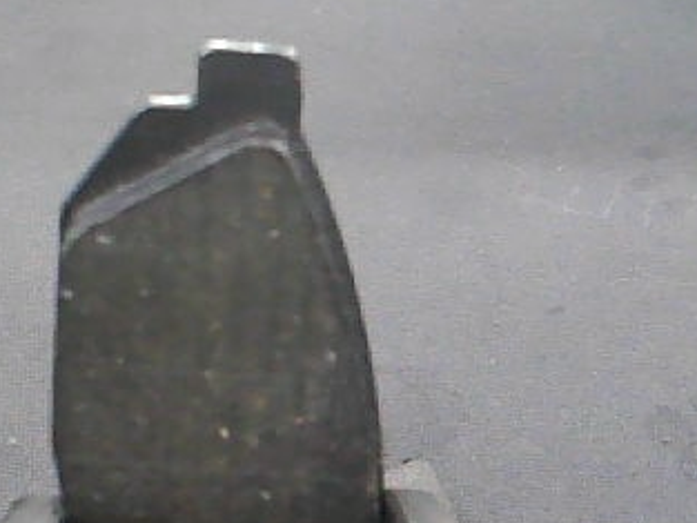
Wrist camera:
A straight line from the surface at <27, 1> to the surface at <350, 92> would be two hundred eighty-eight millimetres long.
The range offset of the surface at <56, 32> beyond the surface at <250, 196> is six hundred seventy-one millimetres.
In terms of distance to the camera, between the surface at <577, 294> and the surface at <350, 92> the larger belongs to the surface at <350, 92>.
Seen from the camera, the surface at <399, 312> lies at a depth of five hundred twenty-six millimetres.
